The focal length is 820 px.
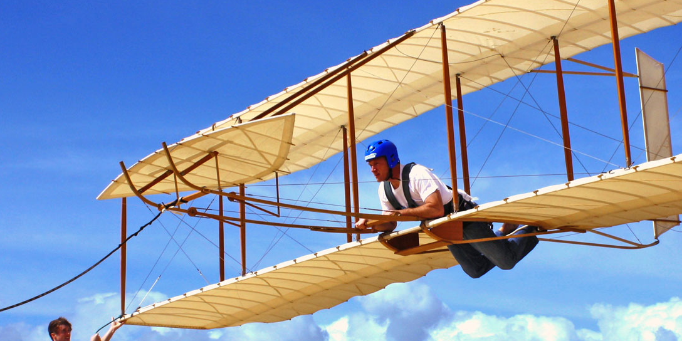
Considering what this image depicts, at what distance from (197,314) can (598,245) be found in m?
6.30

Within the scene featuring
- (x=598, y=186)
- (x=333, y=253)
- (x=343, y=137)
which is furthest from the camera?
(x=343, y=137)

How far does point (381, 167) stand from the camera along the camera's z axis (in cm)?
822

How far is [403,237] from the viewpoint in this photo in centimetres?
902

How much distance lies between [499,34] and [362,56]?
1.93 metres

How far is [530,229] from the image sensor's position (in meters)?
8.89

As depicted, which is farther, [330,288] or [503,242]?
[330,288]

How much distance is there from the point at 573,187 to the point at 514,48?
13.1 ft

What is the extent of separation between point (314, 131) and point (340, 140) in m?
0.48

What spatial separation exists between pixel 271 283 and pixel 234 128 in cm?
218

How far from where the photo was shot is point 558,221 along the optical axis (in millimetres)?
8799

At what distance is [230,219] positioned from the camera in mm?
10029

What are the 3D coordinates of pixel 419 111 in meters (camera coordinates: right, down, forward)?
(1.25, -0.94, 12.98)

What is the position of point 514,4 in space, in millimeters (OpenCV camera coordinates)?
(2168, -2063, 10097)

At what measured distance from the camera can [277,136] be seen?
1147cm

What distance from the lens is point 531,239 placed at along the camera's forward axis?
898cm

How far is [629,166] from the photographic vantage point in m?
7.51

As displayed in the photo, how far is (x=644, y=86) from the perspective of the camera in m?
10.5

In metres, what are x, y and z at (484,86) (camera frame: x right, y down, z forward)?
(2.15, -1.25, 12.07)

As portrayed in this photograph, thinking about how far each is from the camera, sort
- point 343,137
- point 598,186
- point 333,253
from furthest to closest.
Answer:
point 343,137, point 333,253, point 598,186

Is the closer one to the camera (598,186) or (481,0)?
(598,186)

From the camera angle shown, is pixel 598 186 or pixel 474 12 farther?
pixel 474 12

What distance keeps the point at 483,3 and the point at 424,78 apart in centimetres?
226
